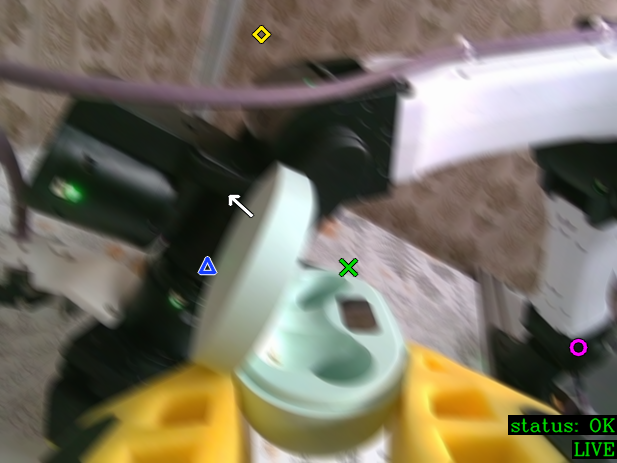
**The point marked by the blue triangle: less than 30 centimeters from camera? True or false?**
True.

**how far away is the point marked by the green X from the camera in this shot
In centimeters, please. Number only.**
60.1

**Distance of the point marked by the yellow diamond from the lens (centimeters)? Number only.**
78.9

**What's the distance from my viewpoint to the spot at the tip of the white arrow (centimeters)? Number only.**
18.2

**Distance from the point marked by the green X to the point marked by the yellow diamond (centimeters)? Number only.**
53.6

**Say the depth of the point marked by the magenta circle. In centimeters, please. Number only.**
44.0

